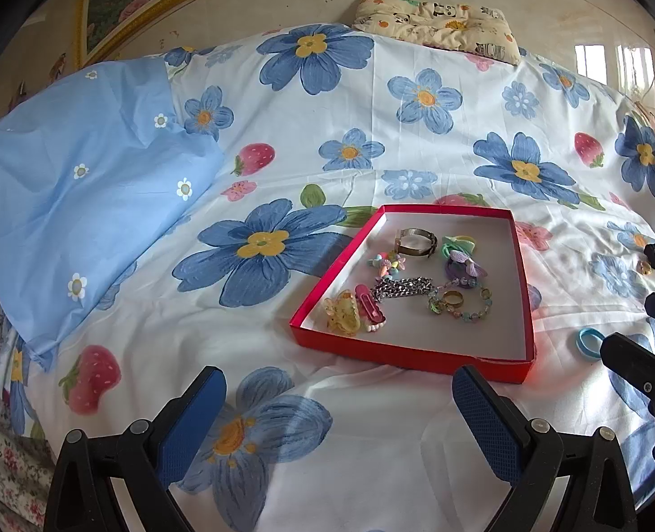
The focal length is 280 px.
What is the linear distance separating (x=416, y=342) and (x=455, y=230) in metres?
0.219

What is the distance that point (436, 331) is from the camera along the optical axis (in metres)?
0.238

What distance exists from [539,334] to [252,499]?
0.265 metres

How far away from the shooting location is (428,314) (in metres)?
0.257

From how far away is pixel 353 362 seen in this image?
0.227m

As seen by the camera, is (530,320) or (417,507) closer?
(417,507)

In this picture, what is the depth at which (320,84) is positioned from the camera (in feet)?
1.810

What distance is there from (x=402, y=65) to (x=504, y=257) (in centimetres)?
50.9

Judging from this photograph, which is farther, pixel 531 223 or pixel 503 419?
pixel 531 223

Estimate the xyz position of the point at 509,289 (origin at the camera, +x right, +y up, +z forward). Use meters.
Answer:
(0.194, -0.022, 0.249)

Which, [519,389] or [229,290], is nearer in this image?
[519,389]

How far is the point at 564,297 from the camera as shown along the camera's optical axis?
221mm

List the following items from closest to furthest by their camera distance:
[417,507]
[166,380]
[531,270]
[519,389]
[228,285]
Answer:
[417,507], [519,389], [166,380], [531,270], [228,285]

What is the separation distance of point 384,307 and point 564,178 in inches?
24.38

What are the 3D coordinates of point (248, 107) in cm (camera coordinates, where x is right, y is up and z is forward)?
(-20.5, 41.0, 60.7)

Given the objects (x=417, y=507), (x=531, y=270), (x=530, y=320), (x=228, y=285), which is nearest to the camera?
(x=417, y=507)

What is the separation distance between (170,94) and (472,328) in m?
0.918

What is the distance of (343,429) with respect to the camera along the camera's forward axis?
15.1 centimetres

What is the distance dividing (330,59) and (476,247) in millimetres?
535

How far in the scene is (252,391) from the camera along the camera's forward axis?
7.90 inches

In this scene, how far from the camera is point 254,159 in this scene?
65.6 cm

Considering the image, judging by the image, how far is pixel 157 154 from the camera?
0.542 m

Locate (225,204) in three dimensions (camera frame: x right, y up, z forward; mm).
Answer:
(-219, 133, 556)
